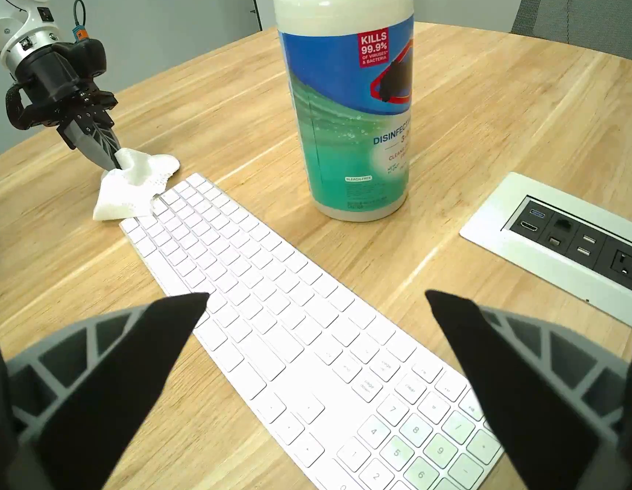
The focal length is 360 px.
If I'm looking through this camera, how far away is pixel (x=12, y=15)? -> 31.1 centimeters
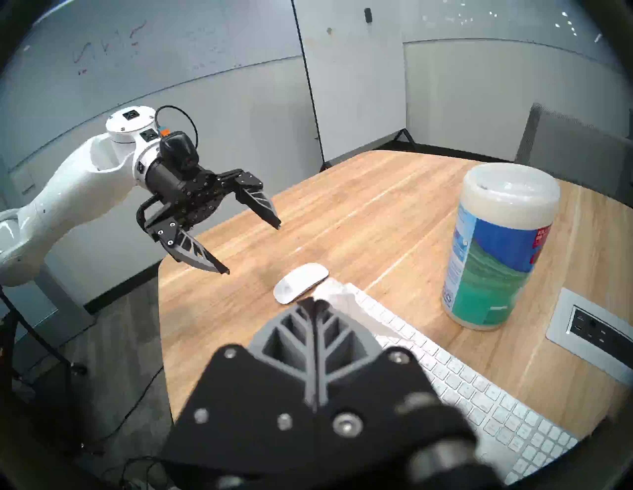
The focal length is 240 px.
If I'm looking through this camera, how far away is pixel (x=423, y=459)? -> 3.9 centimeters
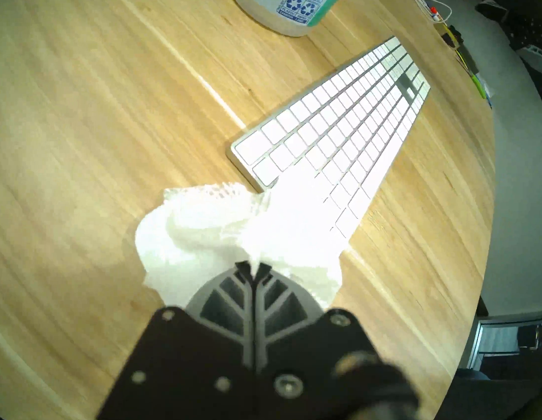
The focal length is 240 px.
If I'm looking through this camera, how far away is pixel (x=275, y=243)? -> 13.2 centimeters
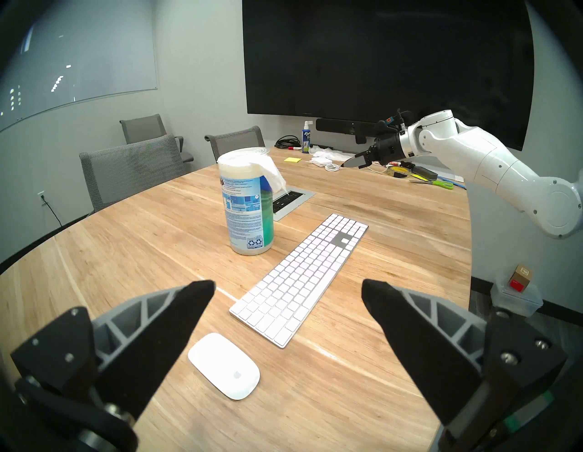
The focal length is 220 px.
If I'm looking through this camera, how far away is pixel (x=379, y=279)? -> 44.3 centimeters
